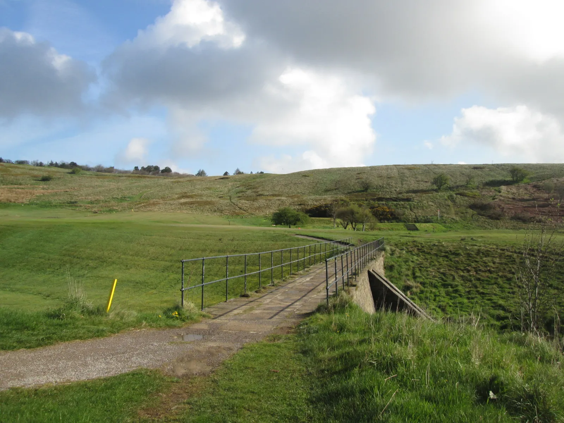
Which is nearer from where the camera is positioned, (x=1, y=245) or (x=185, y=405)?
(x=185, y=405)

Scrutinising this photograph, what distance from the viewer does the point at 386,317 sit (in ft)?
24.7

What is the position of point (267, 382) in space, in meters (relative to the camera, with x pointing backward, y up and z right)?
(-4.89, -2.15, -0.19)

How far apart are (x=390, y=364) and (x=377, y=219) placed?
5588 centimetres

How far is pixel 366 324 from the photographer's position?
7234mm

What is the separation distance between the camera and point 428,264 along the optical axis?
2520 centimetres

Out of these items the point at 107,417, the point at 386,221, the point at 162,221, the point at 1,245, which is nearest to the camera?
the point at 107,417

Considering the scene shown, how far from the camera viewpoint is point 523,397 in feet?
12.7

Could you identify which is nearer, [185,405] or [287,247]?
[185,405]

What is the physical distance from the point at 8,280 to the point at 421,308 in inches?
730

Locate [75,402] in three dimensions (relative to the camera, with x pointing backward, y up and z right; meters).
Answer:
(-4.10, -2.01, -2.17)

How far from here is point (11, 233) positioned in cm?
2781

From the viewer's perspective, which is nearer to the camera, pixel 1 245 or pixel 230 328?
pixel 230 328

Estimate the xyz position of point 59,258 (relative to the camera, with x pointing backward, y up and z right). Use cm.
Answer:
(-2272, -276, -1296)

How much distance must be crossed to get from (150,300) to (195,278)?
3.84m

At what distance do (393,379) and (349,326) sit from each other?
2722mm

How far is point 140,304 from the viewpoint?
43.9 feet

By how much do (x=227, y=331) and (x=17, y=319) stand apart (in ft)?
12.2

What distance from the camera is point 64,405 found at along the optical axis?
3.99m

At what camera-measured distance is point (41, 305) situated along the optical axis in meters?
12.7

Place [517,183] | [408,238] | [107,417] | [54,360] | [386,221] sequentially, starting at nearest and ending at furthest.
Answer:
[107,417] < [54,360] < [408,238] < [386,221] < [517,183]

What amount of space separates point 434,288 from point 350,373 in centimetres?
1835

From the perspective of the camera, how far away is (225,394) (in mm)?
4488
